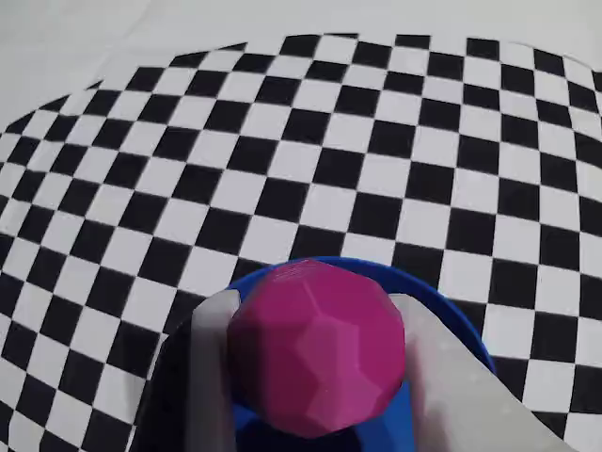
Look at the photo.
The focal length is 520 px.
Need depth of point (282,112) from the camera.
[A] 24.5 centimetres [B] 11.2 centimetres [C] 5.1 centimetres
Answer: A
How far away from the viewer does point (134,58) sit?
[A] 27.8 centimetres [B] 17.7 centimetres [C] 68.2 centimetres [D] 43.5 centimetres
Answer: A
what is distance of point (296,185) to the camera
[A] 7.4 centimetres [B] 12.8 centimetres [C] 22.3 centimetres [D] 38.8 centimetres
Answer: C
